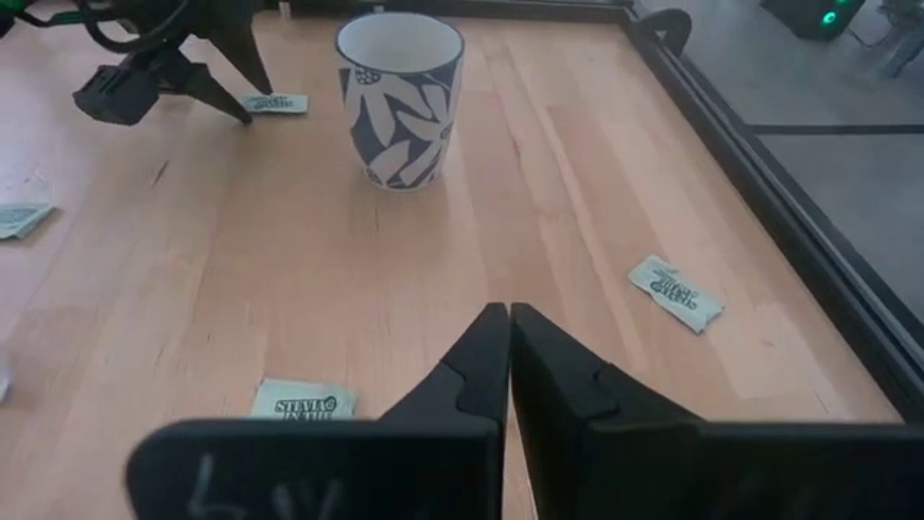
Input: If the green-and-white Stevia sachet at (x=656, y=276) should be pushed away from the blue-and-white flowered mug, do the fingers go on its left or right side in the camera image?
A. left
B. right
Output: A. left
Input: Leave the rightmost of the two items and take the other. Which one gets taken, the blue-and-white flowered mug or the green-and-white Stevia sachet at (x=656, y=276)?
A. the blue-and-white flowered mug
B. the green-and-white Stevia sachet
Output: A. the blue-and-white flowered mug
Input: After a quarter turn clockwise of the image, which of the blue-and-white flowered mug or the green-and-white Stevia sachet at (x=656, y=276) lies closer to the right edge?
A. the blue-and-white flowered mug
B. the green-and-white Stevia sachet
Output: A. the blue-and-white flowered mug
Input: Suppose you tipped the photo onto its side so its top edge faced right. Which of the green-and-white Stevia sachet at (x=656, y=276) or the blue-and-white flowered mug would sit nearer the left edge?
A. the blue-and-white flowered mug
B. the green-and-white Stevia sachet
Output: B. the green-and-white Stevia sachet
